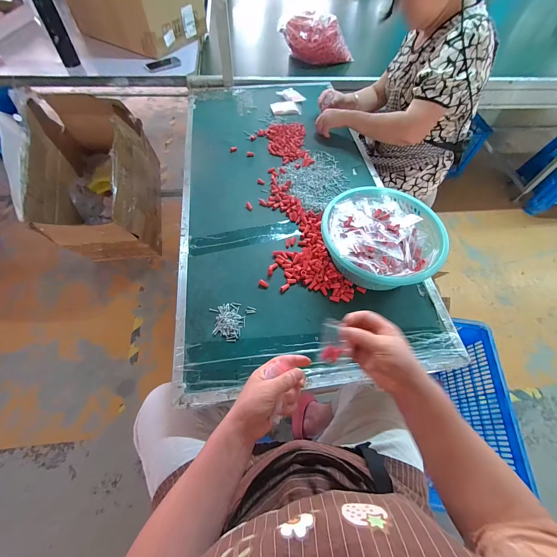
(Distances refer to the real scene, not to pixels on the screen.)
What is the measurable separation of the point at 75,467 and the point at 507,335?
6.925 ft

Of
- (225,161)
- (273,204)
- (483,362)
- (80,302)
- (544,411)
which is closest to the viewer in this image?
(273,204)

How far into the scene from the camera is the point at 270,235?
70.5 centimetres

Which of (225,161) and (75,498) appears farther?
(75,498)

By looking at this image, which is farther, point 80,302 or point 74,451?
point 80,302

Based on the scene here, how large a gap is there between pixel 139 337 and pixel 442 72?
5.009 feet

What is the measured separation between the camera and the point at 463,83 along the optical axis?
0.728 meters

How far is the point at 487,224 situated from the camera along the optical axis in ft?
5.962

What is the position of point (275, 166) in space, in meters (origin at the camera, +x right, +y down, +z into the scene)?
(-0.008, -0.357, 0.846)

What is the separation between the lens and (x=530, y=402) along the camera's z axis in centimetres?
122.9

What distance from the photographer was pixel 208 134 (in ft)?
3.026

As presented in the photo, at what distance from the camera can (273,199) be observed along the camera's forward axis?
2.507 feet

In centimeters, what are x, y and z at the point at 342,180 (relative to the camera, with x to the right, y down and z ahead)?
(19.9, -30.5, 82.6)

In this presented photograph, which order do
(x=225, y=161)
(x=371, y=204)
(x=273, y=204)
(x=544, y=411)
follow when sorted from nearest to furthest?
(x=371, y=204)
(x=273, y=204)
(x=225, y=161)
(x=544, y=411)

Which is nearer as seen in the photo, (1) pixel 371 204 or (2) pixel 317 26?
(1) pixel 371 204

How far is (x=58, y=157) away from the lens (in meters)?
1.313

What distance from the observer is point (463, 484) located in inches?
12.51

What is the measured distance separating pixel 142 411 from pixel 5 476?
3.303 ft

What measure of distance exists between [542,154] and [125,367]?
2.799m

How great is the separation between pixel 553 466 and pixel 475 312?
2.393 feet

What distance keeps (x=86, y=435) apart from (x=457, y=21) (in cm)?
189.2

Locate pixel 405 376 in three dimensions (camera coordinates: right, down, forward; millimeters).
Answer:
(167, 130, 349)

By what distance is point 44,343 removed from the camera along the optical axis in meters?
1.197
